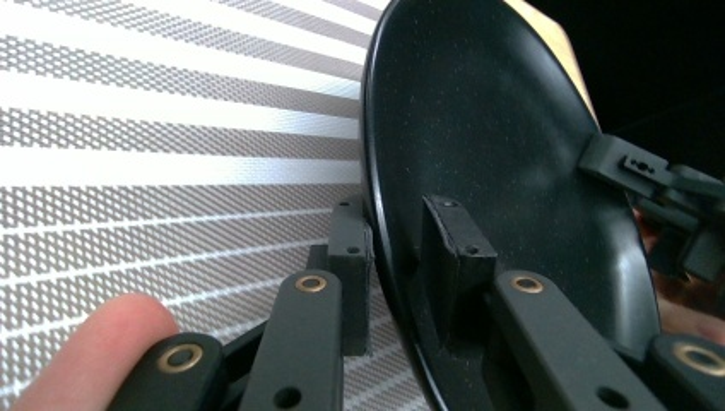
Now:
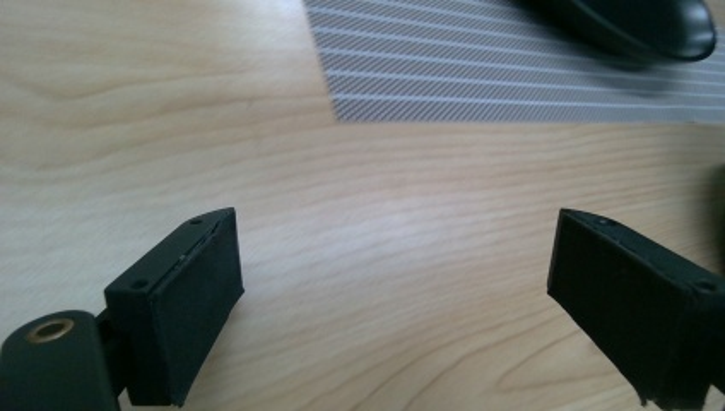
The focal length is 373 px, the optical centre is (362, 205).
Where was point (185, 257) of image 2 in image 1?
on the gripper
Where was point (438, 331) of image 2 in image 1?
out of view
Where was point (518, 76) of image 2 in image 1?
out of view
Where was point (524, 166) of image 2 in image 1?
out of view
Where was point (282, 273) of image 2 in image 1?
out of view
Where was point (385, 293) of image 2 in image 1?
out of view
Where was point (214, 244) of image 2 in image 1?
on the gripper
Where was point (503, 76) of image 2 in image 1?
out of view
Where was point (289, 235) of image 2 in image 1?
out of view
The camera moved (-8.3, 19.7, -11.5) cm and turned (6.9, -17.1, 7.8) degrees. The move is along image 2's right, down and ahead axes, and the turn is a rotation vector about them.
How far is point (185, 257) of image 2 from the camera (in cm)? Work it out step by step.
Match in image 1: it moves with the camera, so can't triangulate
Depth by eye ≈ 7.0 cm
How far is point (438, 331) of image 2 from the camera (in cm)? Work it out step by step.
Match in image 1: out of view, so can't triangulate
Depth by eye ≈ 12.7 cm
